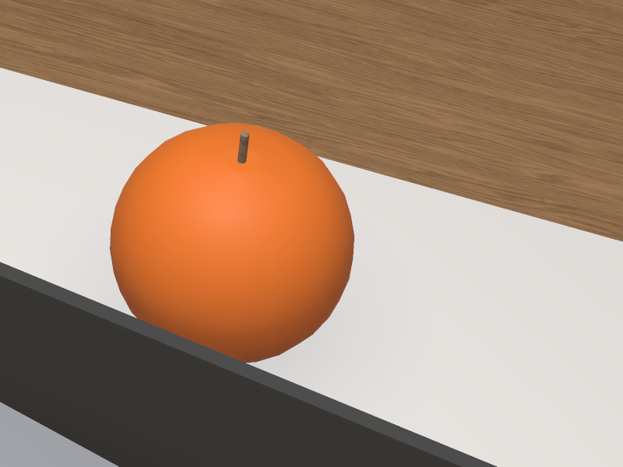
Which of the point at (124, 328) or the point at (107, 213) is the shorter distance from the camera? Reply in plain English. -> The point at (124, 328), by the look of it.
Between the point at (124, 328) and the point at (353, 217), how far is it? Roughly is fine. Reply in plain English. -> About 6 in, straight-line.
What is the distance between the camera and the point at (153, 207)? Roughly is fine. Reply in plain English. -> Roughly 19 in from the viewpoint.
Next, the distance between the point at (107, 213) and the point at (317, 182). Roughly is fine. Reply in plain English. -> roughly 4 in
What distance is there between the point at (153, 207) and the point at (302, 103)? Roughly is fine. Reply in plain English. -> Just about 45 in.
The point at (302, 103) and the point at (353, 217): which one is nearer to the camera? Reply in plain English. -> It's the point at (353, 217).
How far back from the lens is the point at (409, 421)? Roughly is fine. Reply in plain English. -> Maybe 20 in.
